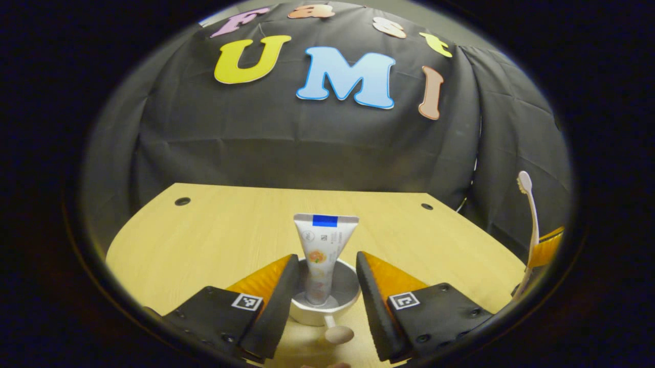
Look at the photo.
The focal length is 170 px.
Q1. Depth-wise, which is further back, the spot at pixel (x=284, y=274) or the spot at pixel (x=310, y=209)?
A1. In this photo, of the spot at pixel (x=284, y=274) and the spot at pixel (x=310, y=209), the more distant one is the spot at pixel (x=310, y=209).

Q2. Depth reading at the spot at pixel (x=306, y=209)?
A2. The spot at pixel (x=306, y=209) has a depth from the camera of 45.2 cm.

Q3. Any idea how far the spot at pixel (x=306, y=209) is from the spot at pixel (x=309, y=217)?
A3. The real-world distance between the spot at pixel (x=306, y=209) and the spot at pixel (x=309, y=217) is approximately 34.0 cm.

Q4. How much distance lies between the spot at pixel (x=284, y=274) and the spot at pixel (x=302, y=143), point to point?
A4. The actual distance between the spot at pixel (x=284, y=274) and the spot at pixel (x=302, y=143) is close to 51.4 cm.

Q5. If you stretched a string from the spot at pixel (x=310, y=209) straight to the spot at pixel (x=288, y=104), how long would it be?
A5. Going straight from the spot at pixel (x=310, y=209) to the spot at pixel (x=288, y=104) covers 40.4 cm.

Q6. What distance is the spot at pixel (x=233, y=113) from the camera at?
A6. The depth at the spot at pixel (x=233, y=113) is 45.2 cm.

